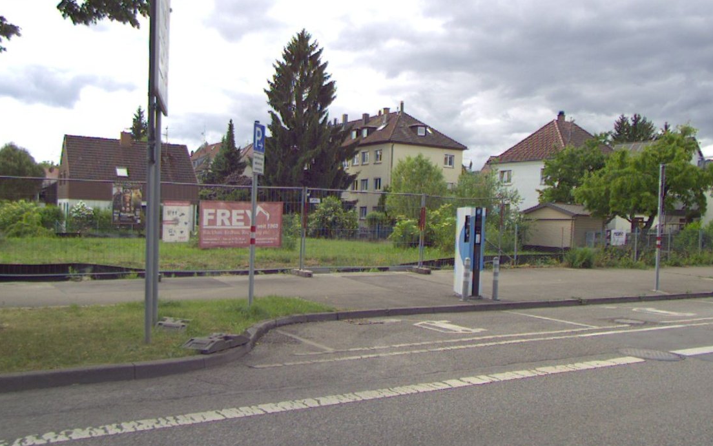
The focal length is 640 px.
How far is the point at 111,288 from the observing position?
10.9 metres

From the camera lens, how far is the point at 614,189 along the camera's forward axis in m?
35.0

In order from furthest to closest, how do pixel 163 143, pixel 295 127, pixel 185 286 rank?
pixel 295 127 > pixel 163 143 > pixel 185 286

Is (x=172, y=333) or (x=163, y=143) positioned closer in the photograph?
(x=172, y=333)

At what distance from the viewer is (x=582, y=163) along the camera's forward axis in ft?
135

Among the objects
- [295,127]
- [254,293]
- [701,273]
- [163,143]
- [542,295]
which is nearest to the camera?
[254,293]

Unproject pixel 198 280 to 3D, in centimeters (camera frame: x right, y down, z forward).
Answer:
(-318, 111, 1252)

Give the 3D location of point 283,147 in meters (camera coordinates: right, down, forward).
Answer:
(-7.52, -7.42, 64.72)

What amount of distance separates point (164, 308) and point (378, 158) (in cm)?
5848

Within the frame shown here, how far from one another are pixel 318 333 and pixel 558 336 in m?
3.30

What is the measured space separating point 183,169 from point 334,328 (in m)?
51.0

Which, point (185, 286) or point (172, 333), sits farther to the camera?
point (185, 286)

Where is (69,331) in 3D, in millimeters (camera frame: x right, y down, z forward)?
(-3234, 1177, 6903)

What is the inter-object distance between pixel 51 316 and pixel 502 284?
972cm

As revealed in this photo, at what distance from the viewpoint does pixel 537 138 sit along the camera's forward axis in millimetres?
55134

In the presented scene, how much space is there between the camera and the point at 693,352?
8.25m

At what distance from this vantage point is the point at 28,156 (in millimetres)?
63653

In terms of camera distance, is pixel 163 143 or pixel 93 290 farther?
pixel 163 143

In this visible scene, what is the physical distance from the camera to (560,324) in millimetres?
9980

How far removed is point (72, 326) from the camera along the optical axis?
7.22 metres

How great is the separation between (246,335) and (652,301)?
30.6 ft

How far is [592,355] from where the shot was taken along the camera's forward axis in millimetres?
7691

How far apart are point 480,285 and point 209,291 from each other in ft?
19.8
